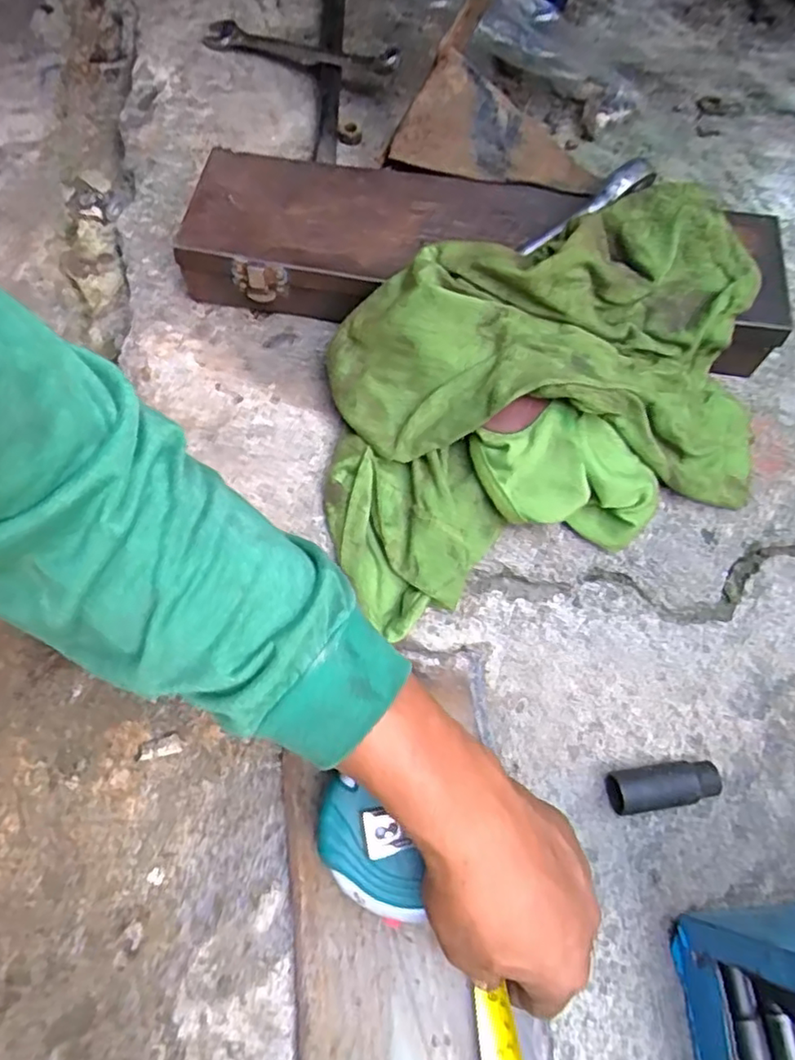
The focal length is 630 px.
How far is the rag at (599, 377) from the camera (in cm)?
39.5
